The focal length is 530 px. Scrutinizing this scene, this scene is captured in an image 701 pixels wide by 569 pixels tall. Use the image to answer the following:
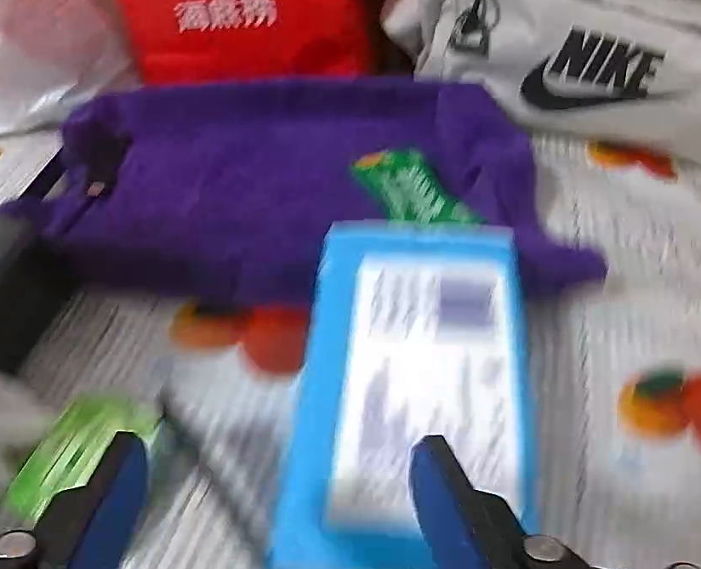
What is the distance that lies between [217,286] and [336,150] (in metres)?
0.160

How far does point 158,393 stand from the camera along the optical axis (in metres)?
0.255

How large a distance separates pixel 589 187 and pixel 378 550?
0.311m

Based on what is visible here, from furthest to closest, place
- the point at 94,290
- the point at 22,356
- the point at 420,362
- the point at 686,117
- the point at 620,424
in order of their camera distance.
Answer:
the point at 686,117, the point at 94,290, the point at 22,356, the point at 620,424, the point at 420,362

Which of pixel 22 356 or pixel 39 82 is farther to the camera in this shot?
pixel 39 82

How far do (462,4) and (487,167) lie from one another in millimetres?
157

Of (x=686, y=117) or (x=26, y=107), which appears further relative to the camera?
(x=26, y=107)

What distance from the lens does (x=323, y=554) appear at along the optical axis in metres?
0.149

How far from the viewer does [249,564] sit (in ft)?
0.640

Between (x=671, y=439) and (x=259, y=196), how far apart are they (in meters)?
0.297

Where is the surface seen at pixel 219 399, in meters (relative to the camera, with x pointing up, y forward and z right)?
(-0.057, 0.252, -0.065)

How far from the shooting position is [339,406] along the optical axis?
18.4 cm

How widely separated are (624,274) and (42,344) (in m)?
0.364

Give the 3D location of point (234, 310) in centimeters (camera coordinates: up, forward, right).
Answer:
(-1.4, 29.0, -6.5)

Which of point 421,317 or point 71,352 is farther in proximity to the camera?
point 71,352

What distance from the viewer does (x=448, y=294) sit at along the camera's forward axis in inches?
8.43

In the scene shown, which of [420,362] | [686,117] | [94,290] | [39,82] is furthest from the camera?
[39,82]

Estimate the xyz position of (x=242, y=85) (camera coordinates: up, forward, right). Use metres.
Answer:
(0.169, 0.414, -0.088)

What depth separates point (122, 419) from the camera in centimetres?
22.0

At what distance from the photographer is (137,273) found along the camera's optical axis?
0.287 metres

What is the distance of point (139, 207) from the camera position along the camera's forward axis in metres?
0.356

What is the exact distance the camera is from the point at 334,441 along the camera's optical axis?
6.86 inches

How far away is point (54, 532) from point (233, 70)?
447 millimetres
